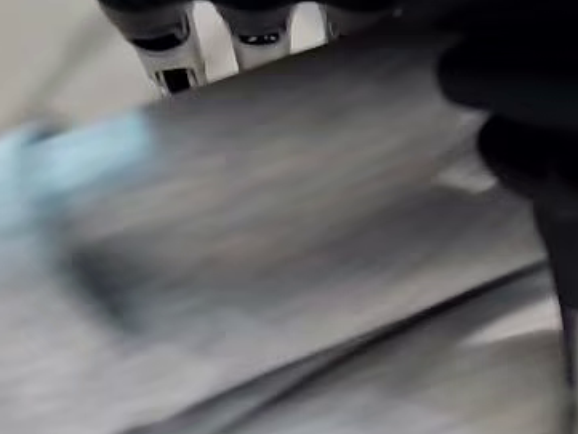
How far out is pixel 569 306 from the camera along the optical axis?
7.8 cm

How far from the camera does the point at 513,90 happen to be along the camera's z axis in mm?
67

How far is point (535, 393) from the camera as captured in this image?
0.10m

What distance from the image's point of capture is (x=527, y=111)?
6.7 centimetres

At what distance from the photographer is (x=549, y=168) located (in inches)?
2.70

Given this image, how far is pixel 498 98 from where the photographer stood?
7.0 cm

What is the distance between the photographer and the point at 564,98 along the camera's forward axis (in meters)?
0.06

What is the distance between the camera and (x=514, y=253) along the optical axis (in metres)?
0.10

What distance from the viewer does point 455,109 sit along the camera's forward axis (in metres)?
0.10
